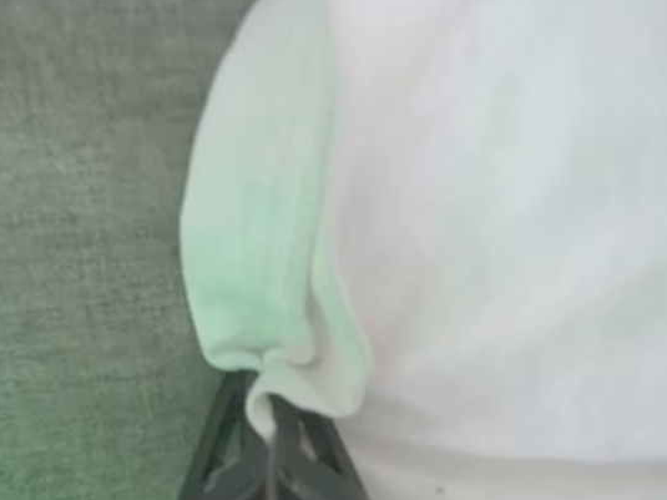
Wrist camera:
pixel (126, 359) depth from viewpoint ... 9.0 cm.
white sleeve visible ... True.
